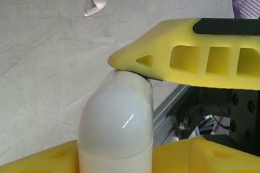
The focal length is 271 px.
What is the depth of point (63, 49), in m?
0.28
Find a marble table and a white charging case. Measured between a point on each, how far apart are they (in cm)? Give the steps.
Marble table: pixel (3, 25), depth ≈ 23.5 cm
White charging case: pixel (115, 127), depth ≈ 7.1 cm
Difference in the image plane ≈ 11.9 cm
Depth difference = 23.5 − 7.1 = 16.4 cm
Total distance = √(difference in the image plane² + depth difference²) = √(11.9² + 16.4²) = 20.3 cm
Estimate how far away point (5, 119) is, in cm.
23.7
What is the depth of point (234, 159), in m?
0.07
